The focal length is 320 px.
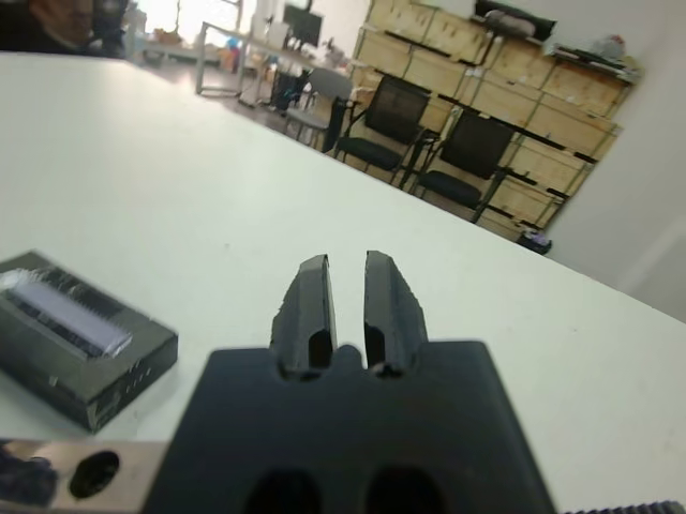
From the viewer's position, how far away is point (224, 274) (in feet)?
0.894

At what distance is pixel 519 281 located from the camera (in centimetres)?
46.8

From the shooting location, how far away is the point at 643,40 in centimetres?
226.0

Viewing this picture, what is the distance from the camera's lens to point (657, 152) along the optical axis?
2.181m

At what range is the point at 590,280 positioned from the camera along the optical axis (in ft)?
1.878

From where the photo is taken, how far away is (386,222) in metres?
0.484

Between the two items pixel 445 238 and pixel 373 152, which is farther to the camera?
pixel 373 152

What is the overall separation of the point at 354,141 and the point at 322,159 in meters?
2.077

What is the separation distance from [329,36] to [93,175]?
4.118 meters

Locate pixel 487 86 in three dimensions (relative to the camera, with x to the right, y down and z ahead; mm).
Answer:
(1086, -1544, 2594)

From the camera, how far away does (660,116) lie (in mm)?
2164

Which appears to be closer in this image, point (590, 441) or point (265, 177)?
point (590, 441)

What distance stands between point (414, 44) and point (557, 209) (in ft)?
6.348

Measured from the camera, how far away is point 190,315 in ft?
0.743

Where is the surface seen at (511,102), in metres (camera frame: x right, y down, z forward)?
(1.273, -1.397, 2.563)

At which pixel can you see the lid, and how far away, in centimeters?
(65, 315), 17.2 centimeters

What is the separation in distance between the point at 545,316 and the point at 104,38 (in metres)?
3.083

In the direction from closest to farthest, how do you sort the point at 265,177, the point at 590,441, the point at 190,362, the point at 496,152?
the point at 190,362, the point at 590,441, the point at 265,177, the point at 496,152
